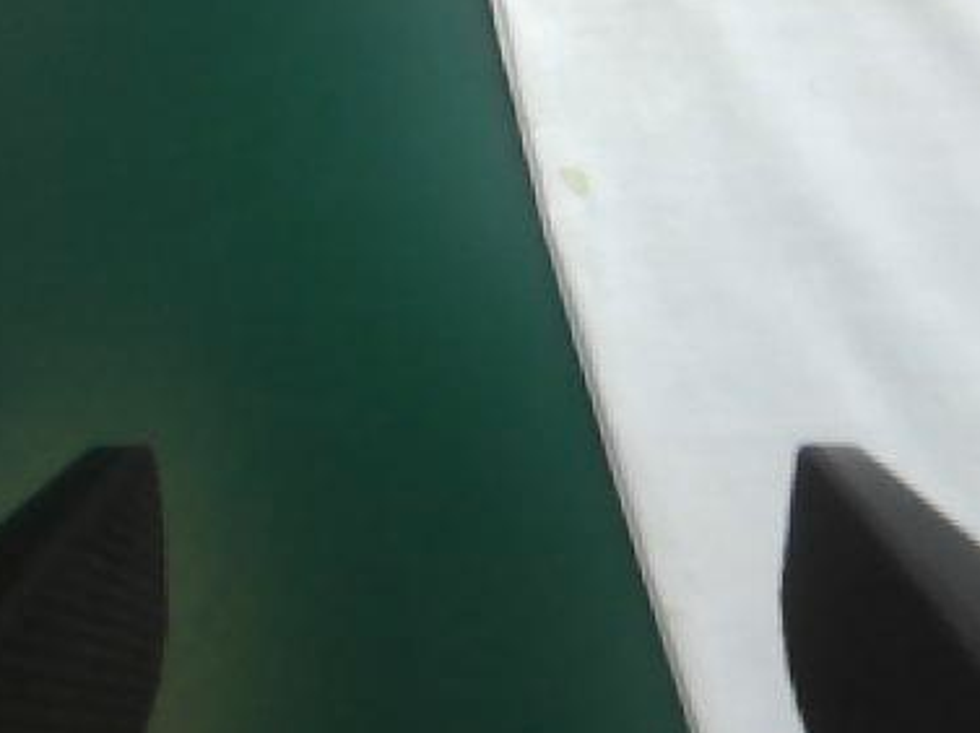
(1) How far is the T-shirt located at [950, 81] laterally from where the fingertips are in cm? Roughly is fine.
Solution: right by 8
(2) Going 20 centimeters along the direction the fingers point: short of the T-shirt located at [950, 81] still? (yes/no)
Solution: no
